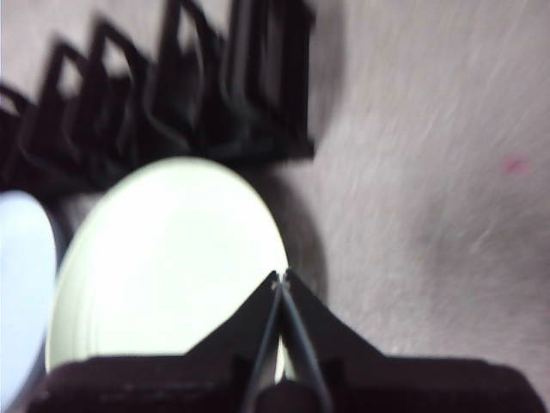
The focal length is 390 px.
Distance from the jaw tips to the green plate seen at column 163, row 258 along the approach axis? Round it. 13 centimeters along the approach axis.
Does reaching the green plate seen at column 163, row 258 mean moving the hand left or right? Should be left.
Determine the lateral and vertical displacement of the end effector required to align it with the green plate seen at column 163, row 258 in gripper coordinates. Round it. Move 8 centimeters to the left and 6 centimeters down.
